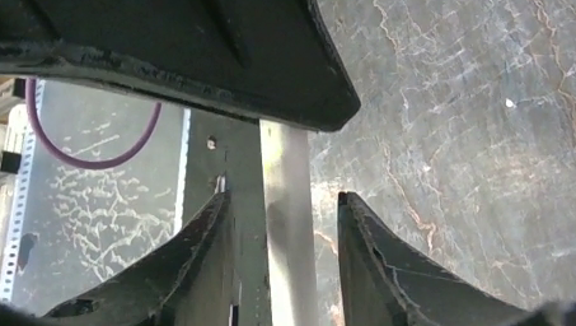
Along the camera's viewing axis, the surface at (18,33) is 89mm out.
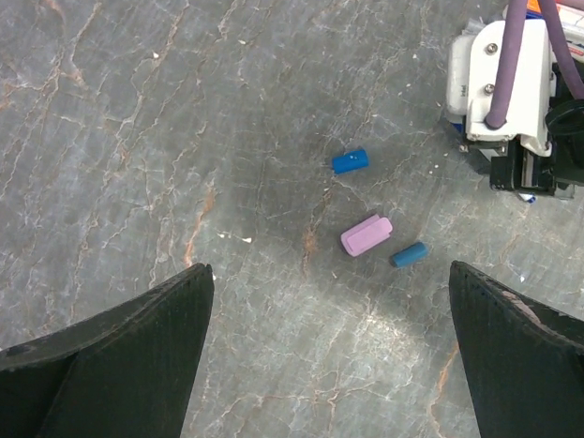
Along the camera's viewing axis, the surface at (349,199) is 367mm out.
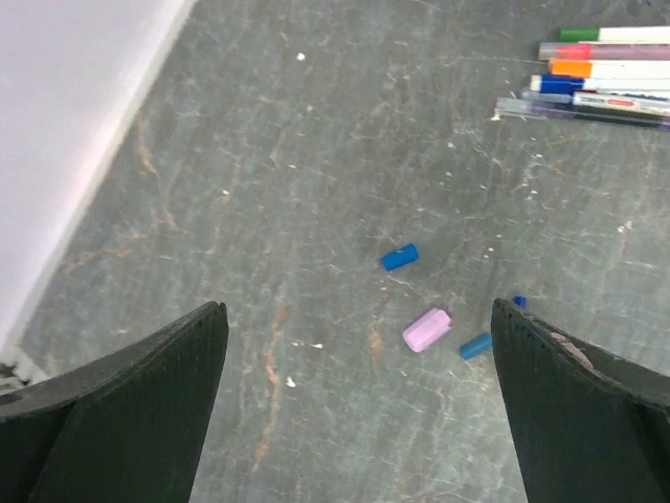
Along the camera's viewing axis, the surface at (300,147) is 453mm out.
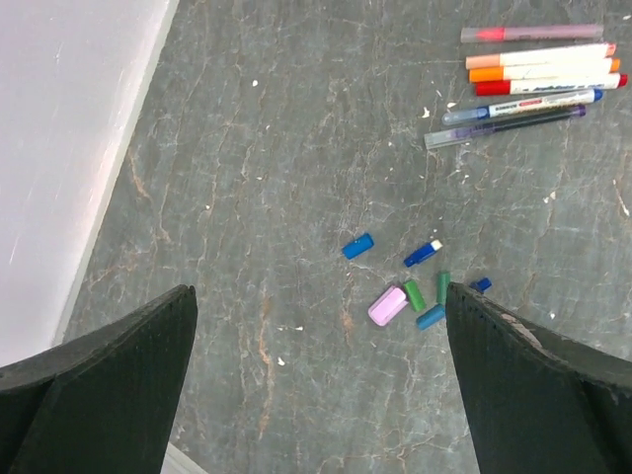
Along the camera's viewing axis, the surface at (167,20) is 544mm out.
